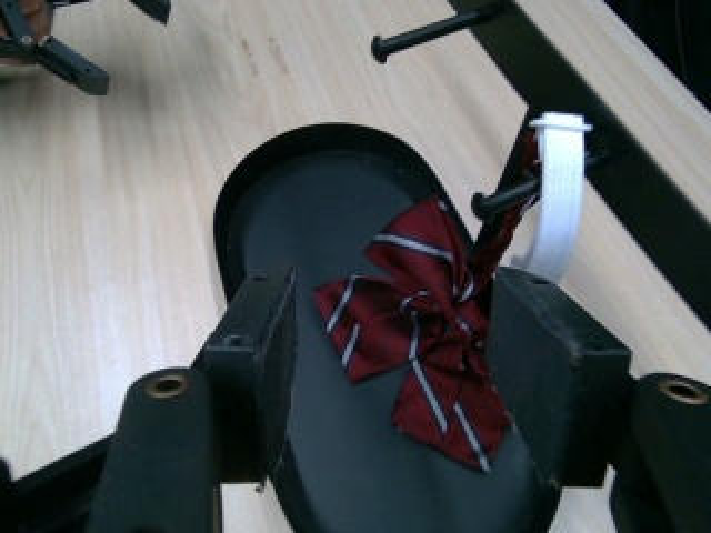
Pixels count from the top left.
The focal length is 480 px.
is the black rack at (656,187) further away than 80 mm from cam
(Y/N) Answer: Y.
is the surface at (41,116) further away than 600 mm from cam
(Y/N) Answer: N.
is the black oval tray at (243,187) further away than 480 mm from cam
(Y/N) Answer: N.
is the surface at (154,303) further away than 600 mm from cam
(Y/N) Answer: N.
is the surface at (145,307) further away than 700 mm from cam
(Y/N) Answer: N.
is the surface at (154,169) further away than 900 mm from cam
(Y/N) Answer: N.
How far does the camera sit from the surface at (709,52), in millimeters? Answer: 1199 mm.
